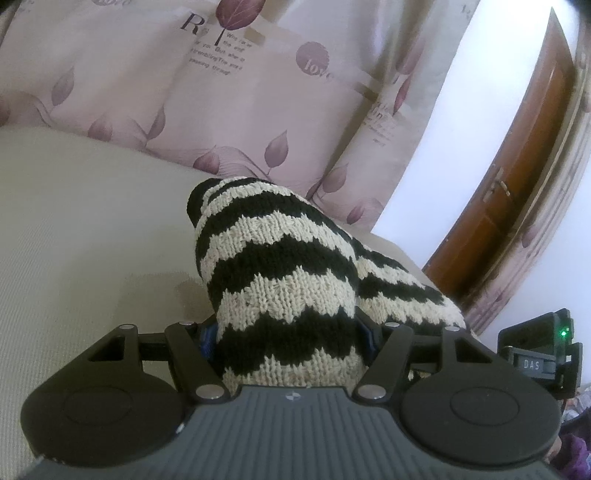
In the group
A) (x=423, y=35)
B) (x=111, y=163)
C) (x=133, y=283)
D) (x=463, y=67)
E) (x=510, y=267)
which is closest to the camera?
(x=133, y=283)

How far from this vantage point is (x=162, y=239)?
1.006 feet

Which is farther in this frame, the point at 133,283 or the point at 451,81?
the point at 451,81

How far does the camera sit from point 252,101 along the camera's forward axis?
503 millimetres

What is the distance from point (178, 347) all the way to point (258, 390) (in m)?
0.03

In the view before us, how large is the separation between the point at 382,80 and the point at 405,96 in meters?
0.07

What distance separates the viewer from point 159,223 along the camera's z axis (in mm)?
328

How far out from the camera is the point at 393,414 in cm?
5.1

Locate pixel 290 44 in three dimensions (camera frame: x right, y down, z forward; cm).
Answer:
(-0.9, -40.0, 44.4)

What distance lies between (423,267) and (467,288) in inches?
18.78

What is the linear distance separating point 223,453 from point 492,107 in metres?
1.12

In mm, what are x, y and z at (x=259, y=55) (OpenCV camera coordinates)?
(-68, -360, 430)

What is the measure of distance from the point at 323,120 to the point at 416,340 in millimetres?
589

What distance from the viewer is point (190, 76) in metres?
0.40

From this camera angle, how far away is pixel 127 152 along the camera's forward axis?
0.45 metres

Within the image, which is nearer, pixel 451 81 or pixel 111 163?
pixel 111 163

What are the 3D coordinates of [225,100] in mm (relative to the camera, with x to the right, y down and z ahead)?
(-136, -280, 472)

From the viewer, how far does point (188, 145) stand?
51.0 centimetres

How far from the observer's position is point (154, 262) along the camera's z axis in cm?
26.9

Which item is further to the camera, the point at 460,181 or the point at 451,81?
the point at 460,181

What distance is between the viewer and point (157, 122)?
459 mm

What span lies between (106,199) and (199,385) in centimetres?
35.8

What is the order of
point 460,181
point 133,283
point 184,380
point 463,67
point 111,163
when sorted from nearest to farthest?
point 184,380, point 133,283, point 111,163, point 463,67, point 460,181
